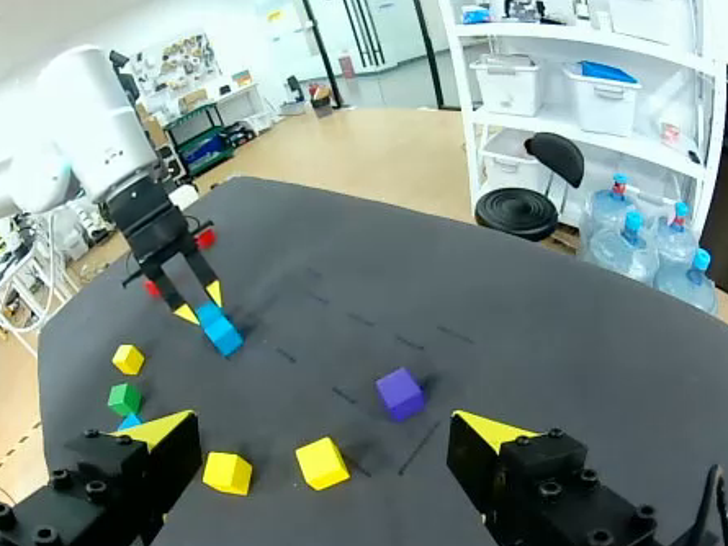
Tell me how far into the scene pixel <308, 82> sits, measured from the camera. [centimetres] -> Maybe 442.5 cm.
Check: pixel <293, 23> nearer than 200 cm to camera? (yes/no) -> no
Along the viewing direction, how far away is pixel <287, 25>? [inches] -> Approximately 152.4 in.
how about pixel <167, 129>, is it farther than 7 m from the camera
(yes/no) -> no
